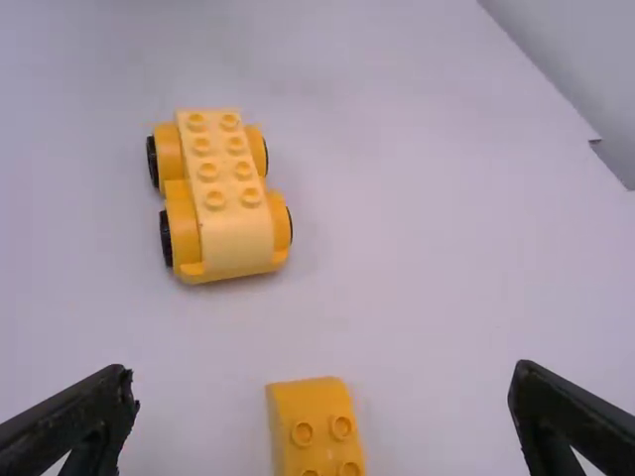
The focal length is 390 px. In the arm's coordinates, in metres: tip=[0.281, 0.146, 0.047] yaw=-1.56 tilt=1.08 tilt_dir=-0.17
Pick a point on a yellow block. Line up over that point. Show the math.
Yellow block: pixel (312, 416)
Spot straight below the gripper: (259, 437)
Offset right in the picture ≈ 0.017 m
Offset up in the picture ≈ 0.005 m
Picture right, in the arm's axes = (cos(yaw), sin(yaw)) = (cos(-1.56), sin(-1.56)) = (0.011, -1.000)
Picture up, in the arm's axes = (-sin(yaw), cos(yaw)) = (1.000, 0.011)
Move = offset right × picture right + offset up × picture up = 0.017 × (0.011, -1.000) + 0.005 × (1.000, 0.011) = (0.005, -0.017) m
Goal = tip + move = (0.281, 0.146) + (0.005, -0.017) = (0.286, 0.129) m
Distance to move = √(0.005² + (-0.017)²) = 0.018 m
Lined up before moving (within 0.02 m)? 0.018 < 0.02, so yes
